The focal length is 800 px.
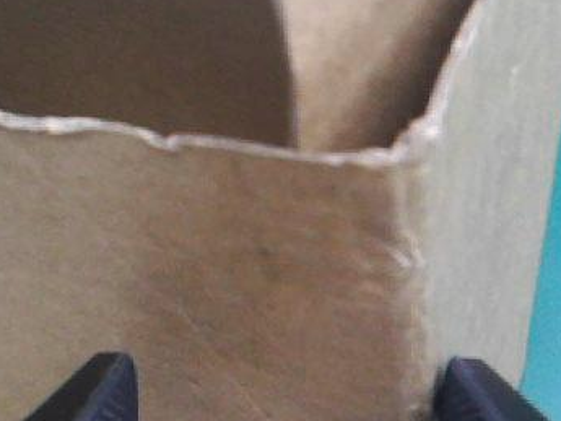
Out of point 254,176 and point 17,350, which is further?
point 17,350

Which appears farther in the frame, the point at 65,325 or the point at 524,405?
the point at 65,325

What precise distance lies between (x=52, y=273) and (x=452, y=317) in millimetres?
61

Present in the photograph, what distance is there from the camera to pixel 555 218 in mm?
285

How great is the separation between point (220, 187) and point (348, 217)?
0.02 metres

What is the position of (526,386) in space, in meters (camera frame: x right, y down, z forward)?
(0.078, 0.056, 0.258)

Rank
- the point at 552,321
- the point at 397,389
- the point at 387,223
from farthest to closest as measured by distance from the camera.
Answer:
1. the point at 552,321
2. the point at 397,389
3. the point at 387,223

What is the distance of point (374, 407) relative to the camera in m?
0.11

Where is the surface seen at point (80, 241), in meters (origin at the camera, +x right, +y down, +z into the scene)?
(-0.029, 0.004, 0.116)

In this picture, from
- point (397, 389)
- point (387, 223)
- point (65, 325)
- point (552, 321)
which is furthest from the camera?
point (552, 321)

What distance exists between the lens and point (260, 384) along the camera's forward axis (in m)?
0.12

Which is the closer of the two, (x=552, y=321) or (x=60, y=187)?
(x=60, y=187)

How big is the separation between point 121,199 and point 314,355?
1.34 inches

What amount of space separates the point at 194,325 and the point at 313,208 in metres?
0.04

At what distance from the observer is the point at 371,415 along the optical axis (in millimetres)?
116

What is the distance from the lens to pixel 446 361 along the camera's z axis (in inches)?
4.68

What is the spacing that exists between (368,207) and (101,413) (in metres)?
0.04

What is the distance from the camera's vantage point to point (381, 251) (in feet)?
0.30

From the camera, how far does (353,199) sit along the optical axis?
88mm

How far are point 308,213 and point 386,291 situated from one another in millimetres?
14

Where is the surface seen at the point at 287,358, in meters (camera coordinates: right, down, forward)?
(0.001, 0.021, 0.115)

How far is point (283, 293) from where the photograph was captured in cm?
10.5

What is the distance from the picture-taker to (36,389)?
0.16m
